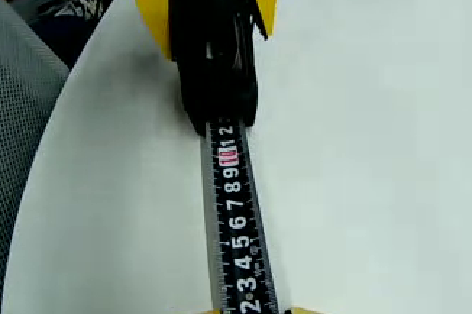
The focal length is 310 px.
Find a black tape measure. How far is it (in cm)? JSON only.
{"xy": [251, 313], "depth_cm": 11.2}
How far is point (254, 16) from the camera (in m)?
0.177
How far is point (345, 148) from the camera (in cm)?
18.1
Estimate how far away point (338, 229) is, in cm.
14.9
